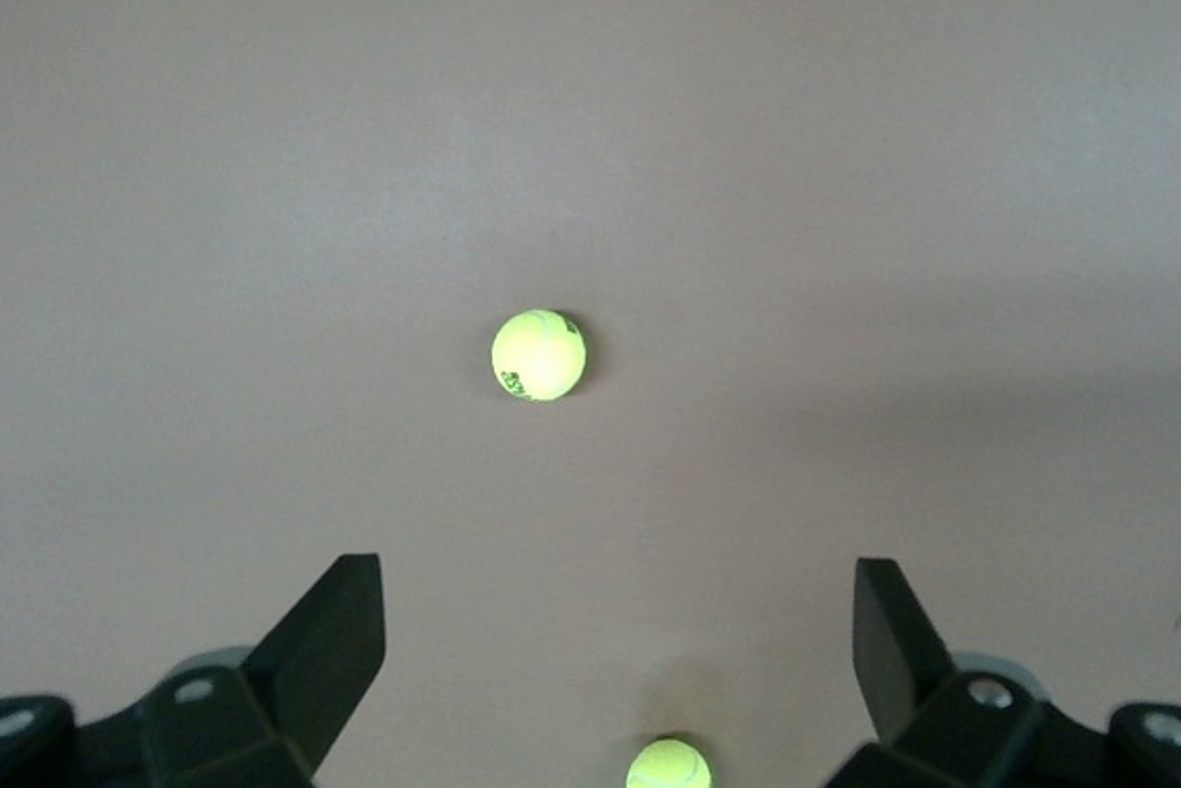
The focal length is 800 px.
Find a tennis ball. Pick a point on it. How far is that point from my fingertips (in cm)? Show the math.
Where the fingertips would meet: at (618, 603), depth ≈ 16.4 cm
Tennis ball: at (540, 352), depth ≈ 57.7 cm
Ahead = object depth − fingertip depth = 57.7 − 16.4 = 41.3 cm
Right of the fingertips ≈ -8.1 cm
Down from the fingertips ≈ -2.5 cm
Distance = √(ahead² + right² + down²) = √(41.3² + (-8.1)² + (-2.5)²) = 42.2 cm
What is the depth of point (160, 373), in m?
0.649
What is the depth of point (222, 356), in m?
0.646
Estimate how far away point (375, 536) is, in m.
0.655
